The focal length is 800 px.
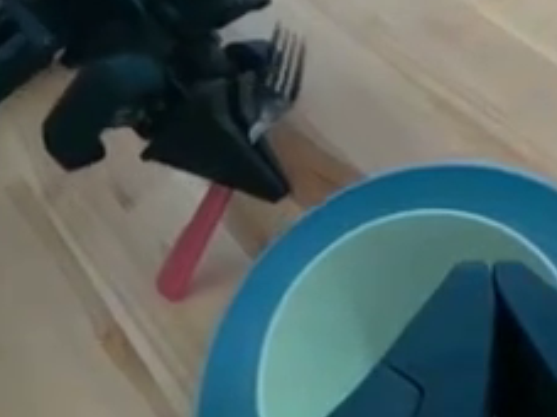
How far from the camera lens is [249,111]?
19.03 inches

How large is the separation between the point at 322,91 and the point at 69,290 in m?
0.214

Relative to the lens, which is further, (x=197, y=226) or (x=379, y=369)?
(x=197, y=226)

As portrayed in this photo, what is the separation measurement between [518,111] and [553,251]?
10.9cm

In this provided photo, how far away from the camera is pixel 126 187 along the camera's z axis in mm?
584

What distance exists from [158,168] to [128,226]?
0.152 ft

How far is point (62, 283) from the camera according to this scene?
567 mm

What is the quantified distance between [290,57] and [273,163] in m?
0.115

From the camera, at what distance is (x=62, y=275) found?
57.1 centimetres

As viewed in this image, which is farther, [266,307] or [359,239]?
[266,307]

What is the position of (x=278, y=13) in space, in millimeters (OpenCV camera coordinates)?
(2, -149, 609)

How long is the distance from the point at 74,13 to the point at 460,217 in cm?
24.6

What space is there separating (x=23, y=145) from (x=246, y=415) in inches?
12.46

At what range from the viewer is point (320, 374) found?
0.396m

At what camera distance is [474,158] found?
479 millimetres

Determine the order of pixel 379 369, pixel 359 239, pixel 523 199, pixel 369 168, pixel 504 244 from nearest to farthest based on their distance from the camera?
1. pixel 379 369
2. pixel 504 244
3. pixel 359 239
4. pixel 523 199
5. pixel 369 168

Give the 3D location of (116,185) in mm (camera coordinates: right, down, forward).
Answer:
(-111, -17, 590)

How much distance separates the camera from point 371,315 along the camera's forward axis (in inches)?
16.23

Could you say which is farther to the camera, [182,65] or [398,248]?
[182,65]

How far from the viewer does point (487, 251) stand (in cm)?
37.2

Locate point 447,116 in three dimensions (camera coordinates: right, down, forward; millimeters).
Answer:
(109, -59, 501)

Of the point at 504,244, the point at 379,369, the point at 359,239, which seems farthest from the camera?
the point at 359,239

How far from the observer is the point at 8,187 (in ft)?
2.077
